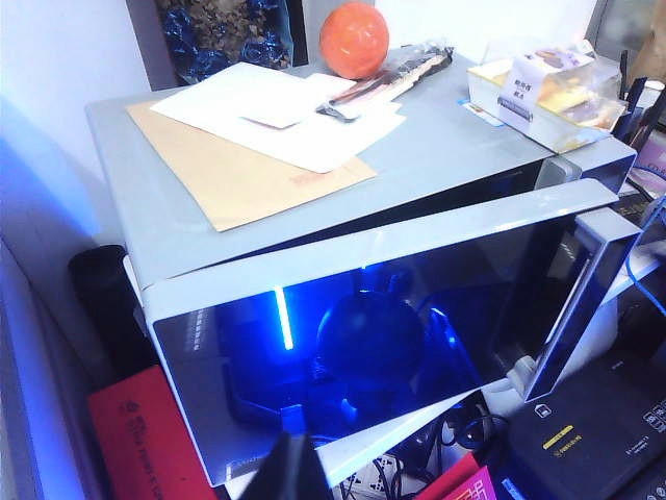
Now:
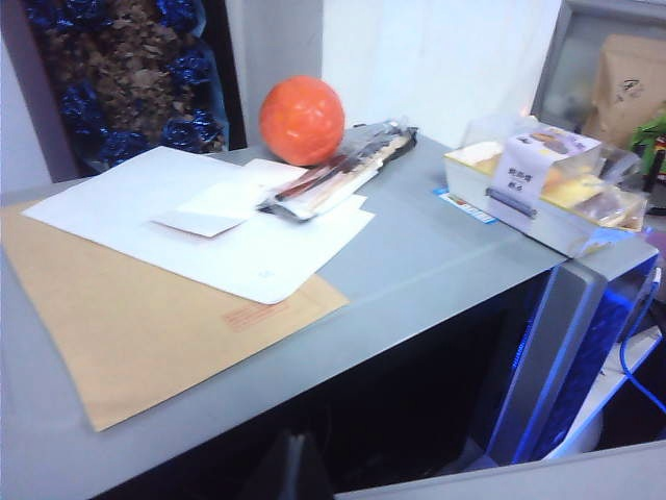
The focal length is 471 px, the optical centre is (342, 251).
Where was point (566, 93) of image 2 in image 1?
[626, 17]
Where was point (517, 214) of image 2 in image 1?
[520, 118]
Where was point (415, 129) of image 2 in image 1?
[452, 49]
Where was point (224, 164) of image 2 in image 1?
[290, 77]
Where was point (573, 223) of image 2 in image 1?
[558, 124]
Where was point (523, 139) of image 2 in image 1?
[528, 55]
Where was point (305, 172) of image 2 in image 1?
[354, 84]
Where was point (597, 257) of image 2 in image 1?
[580, 154]
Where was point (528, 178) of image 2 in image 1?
[528, 88]
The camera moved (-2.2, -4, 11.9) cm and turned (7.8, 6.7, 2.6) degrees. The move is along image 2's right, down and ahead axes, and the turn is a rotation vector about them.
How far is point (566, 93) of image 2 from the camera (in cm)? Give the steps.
Same point in image 1: (626, 17)
Lens distortion: small
With the camera's turn undone = (626, 17) rotated by (-7.8, -6.7, -2.6) degrees = (535, 93)
Disparity in x = 535 - 566 = -31 px
Pixels from centre = 535 - 342 = 193 px
Depth = (focal length * move right - pixels from centre * move ahead) / disparity = (471 * (-2.2) - 193 * 11.9) / (-31) = (-1036.2 - 2296.7) / (-31) = -3332.9 / (-31) = 107.5 cm
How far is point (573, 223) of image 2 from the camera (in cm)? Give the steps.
Same point in image 1: (558, 124)
Lens distortion: small
With the camera's turn undone = (558, 124) rotated by (-7.8, -6.7, -2.6) degrees = (486, 187)
Disparity in x = 486 - 573 = -87 px
Pixels from centre = 486 - 342 = 144 px
Depth = (focal length * move right - pixels from centre * move ahead) / disparity = (471 * (-2.2) - 144 * 11.9) / (-87) = (-1036.2 - 1713.6) / (-87) = -2749.8 / (-87) = 31.6 cm
